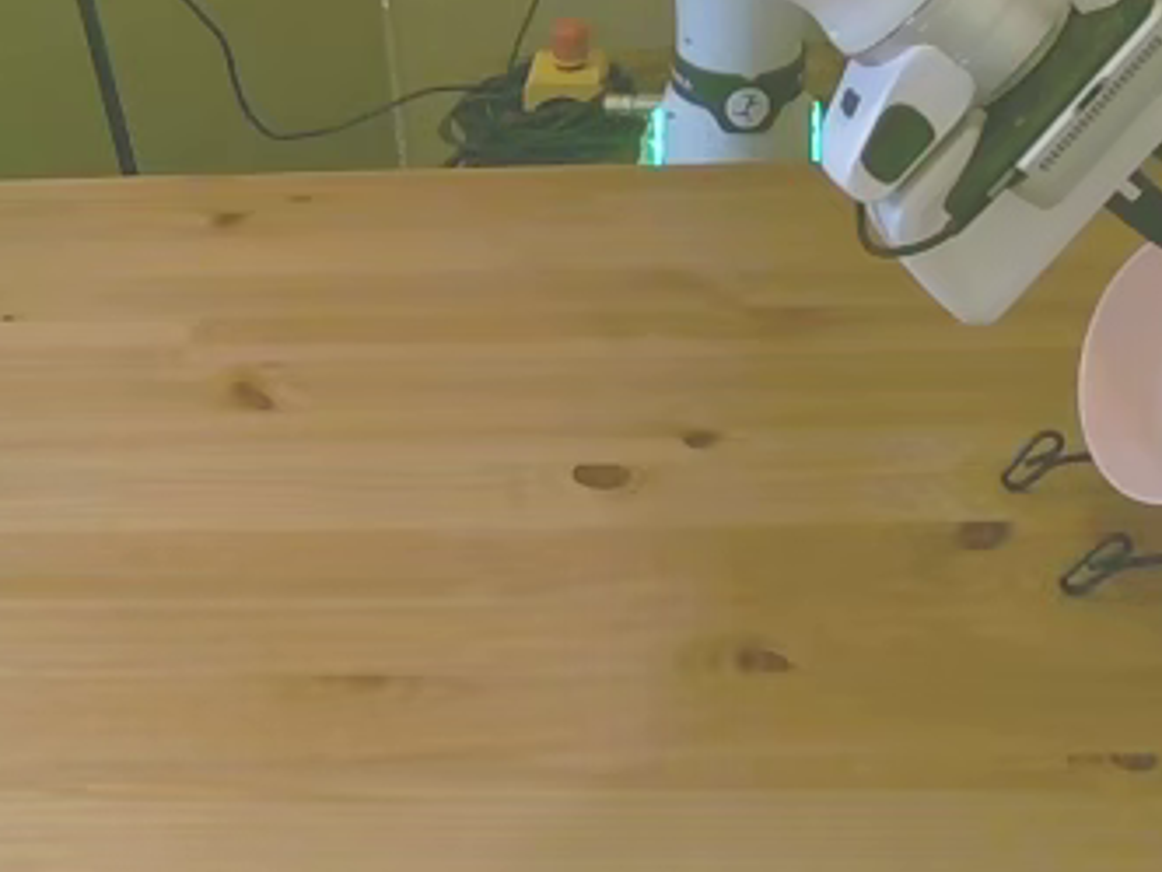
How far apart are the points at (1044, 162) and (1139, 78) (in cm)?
4.8
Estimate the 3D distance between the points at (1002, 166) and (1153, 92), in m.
0.064
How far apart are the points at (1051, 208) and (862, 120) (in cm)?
8.8
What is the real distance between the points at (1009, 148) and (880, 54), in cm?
7.3
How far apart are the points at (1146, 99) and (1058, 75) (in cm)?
3.7
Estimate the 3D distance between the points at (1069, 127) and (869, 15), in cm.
10.1
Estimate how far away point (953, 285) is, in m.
0.584
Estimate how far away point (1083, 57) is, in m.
0.557
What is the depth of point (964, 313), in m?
0.588
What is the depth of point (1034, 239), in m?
0.578
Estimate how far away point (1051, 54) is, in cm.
54.2
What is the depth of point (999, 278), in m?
0.584
